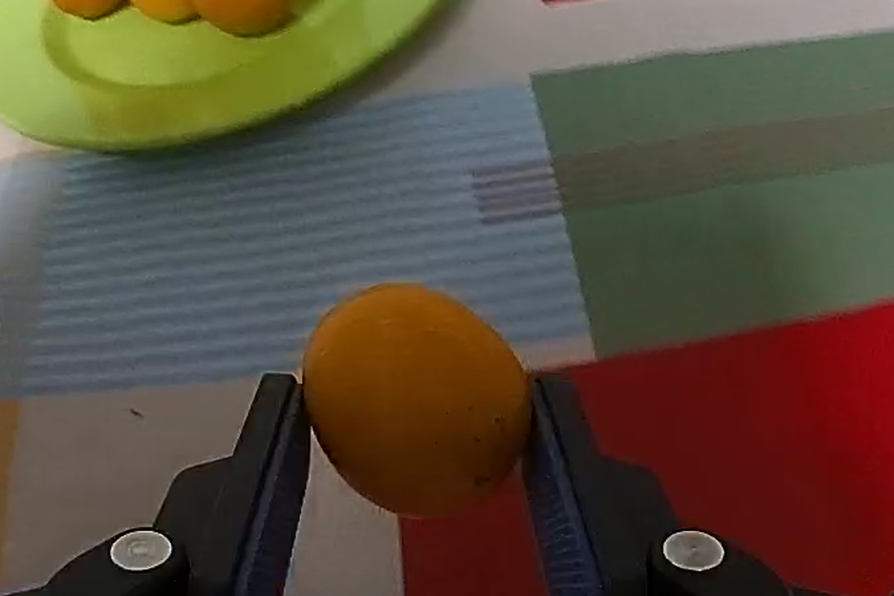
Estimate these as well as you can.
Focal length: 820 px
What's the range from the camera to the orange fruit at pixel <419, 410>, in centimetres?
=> Around 10.0 centimetres
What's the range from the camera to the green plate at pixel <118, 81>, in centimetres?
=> Around 29.8 centimetres
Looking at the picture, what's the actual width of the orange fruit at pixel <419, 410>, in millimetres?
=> Around 28 millimetres
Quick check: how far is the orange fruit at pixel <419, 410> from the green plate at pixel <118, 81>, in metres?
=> Around 0.239 metres
